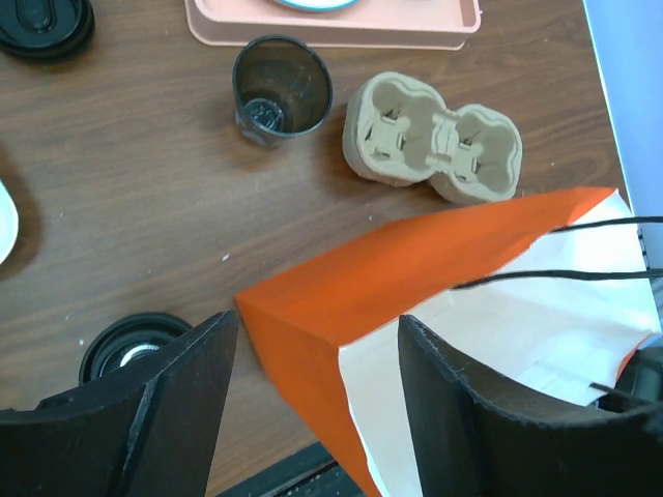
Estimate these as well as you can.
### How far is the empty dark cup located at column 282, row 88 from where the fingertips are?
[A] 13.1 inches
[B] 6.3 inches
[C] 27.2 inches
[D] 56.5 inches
[A] 13.1 inches

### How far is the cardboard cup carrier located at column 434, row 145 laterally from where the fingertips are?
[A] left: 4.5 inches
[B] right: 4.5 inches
[B] right: 4.5 inches

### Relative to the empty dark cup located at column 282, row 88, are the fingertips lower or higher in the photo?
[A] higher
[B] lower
[B] lower

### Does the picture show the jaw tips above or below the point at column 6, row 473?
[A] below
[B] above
[B] above

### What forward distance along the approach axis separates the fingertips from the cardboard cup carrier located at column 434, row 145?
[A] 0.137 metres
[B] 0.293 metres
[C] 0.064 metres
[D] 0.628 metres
[B] 0.293 metres

